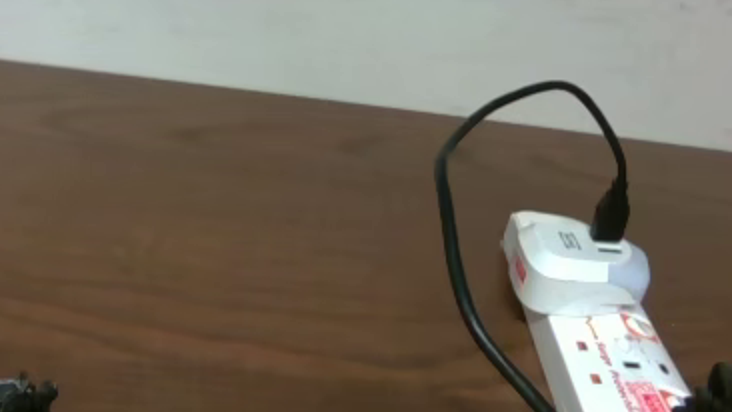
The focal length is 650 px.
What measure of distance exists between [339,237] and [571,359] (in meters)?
0.164

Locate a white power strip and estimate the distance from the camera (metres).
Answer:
(631, 411), 0.298 metres

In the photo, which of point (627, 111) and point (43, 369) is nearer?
point (43, 369)

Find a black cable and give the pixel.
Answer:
(457, 271)

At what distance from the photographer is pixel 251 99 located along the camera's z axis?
59.0cm

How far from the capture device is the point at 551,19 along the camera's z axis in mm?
575

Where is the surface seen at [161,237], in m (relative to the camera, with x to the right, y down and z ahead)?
(-0.126, 0.019, 0.397)

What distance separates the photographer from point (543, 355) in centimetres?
34.6

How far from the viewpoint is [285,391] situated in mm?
310

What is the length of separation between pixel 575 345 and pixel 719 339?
0.415ft

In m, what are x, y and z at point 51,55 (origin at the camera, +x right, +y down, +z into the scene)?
(-0.288, -0.138, 0.584)

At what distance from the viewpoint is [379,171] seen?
50.7 centimetres

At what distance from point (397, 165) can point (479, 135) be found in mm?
119

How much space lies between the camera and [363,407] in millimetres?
308

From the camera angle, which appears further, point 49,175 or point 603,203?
point 49,175

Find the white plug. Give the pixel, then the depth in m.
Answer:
[567,257], 0.343 m

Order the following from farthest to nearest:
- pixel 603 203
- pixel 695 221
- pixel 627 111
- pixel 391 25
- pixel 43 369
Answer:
pixel 627 111, pixel 391 25, pixel 695 221, pixel 603 203, pixel 43 369

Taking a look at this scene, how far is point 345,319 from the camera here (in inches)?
14.12

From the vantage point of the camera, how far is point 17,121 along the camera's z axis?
49.3 centimetres

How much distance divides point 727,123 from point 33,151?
0.612 m

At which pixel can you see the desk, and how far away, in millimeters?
(121, 221), 405 millimeters
